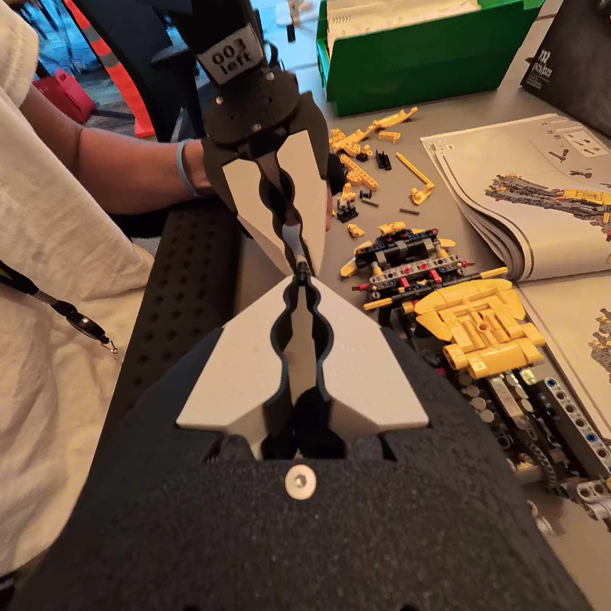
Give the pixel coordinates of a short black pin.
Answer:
(300, 268)

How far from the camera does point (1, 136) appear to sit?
198 millimetres

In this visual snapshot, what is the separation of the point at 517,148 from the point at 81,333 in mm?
563

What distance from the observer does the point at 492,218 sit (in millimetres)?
268

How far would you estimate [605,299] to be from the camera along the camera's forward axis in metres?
0.22

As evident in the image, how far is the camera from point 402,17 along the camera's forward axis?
1.529 feet

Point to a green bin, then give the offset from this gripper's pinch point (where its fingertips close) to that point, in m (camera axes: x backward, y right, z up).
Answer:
(413,66), offset (-0.231, 0.162, 0.342)

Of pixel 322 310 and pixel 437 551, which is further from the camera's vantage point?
pixel 322 310

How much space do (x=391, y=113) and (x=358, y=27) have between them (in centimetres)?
20.2

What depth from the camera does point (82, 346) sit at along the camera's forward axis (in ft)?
0.83

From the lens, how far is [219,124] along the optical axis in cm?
18.6

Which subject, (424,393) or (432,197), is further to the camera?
(432,197)

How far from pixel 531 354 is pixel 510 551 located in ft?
0.50

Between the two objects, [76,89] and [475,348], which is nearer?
[475,348]

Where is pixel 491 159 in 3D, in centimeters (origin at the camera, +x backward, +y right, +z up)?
(-33.6, 24.3, 19.1)

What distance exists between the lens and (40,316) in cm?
22.3

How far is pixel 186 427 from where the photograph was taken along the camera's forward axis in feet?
0.21

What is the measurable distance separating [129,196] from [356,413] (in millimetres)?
417

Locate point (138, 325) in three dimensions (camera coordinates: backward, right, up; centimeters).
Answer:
(-25.4, -16.6, -2.0)
